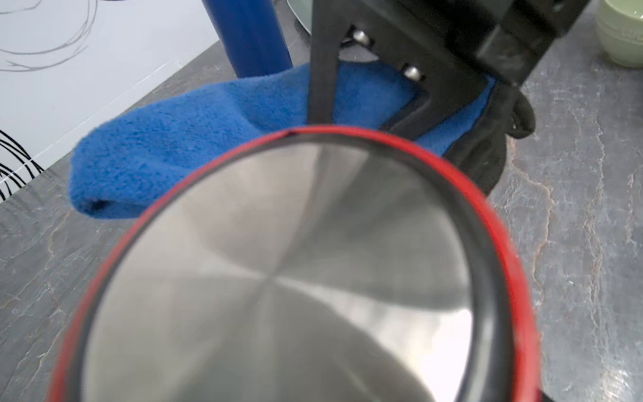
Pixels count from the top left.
> What is the depth value of pixel 602,270?
~227 millimetres
> How long would a straight line from pixel 481,24 to pixel 81,156 be?
~128 millimetres
> Check if pixel 347,92 is closer to camera than pixel 481,24. (Y/N)
N
> I want to know how far pixel 347,92 is from pixel 384,28.
~29 millimetres
> distance from camera to pixel 384,28?
~102 millimetres
> What's the depth to pixel 81,156?
~115 millimetres
> Who's farther from the camera here, pixel 410,97 or pixel 61,400?
Pixel 410,97
> Please give distance of pixel 410,97 from pixel 602,270.
~235 millimetres
